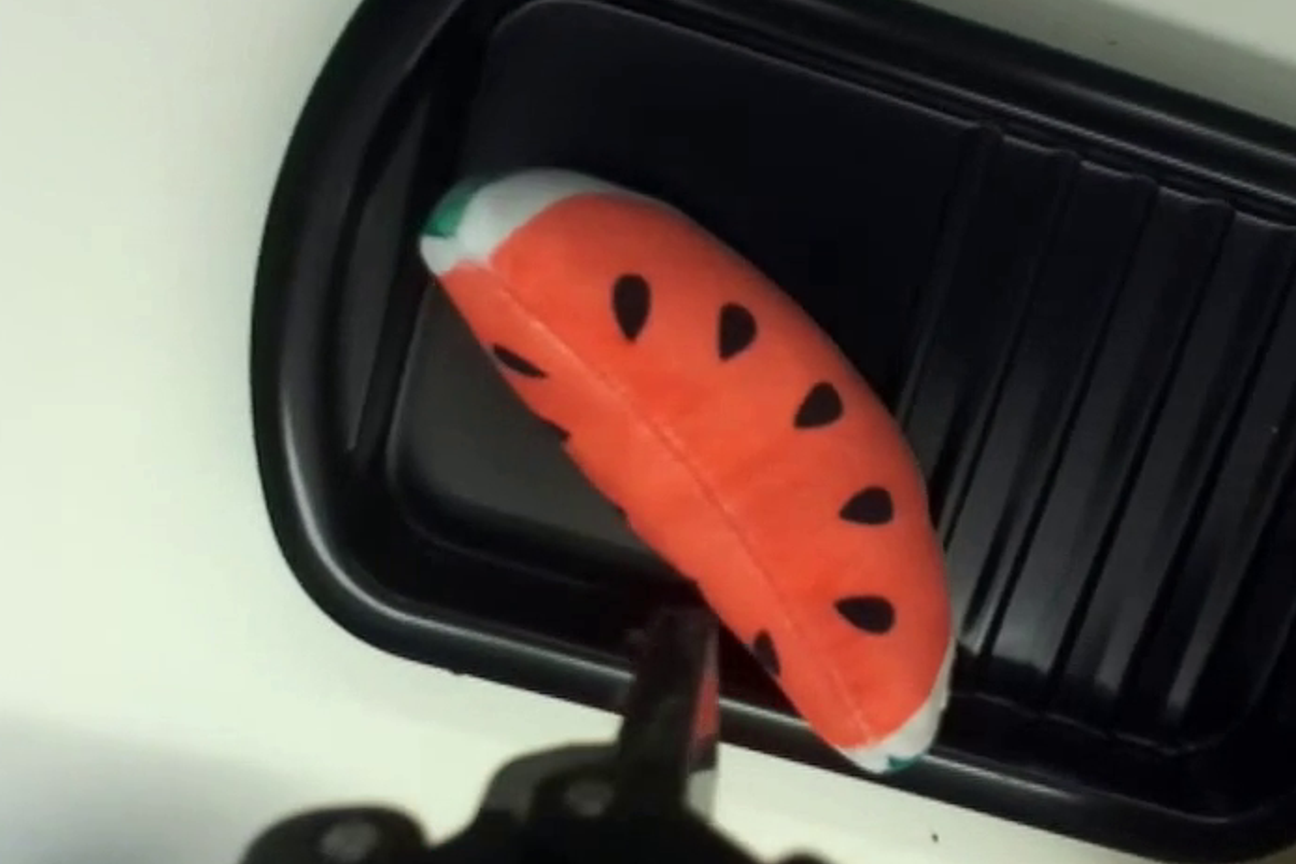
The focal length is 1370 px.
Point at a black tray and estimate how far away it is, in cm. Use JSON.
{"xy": [734, 86], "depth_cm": 28.1}
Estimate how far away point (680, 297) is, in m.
0.25
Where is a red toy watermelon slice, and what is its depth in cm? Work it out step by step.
Pixel: (734, 441)
Edges: (500, 180), (949, 675)
Span in the image = √((949 − 500)² + (675 − 180)²) = 668 px
True span ≈ 12.4 cm
Distance = focal length × true span ÷ span in the image = 1370 × 12.4 ÷ 668 = 25.4 cm
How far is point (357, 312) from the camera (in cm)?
27.1
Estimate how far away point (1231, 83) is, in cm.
28.8
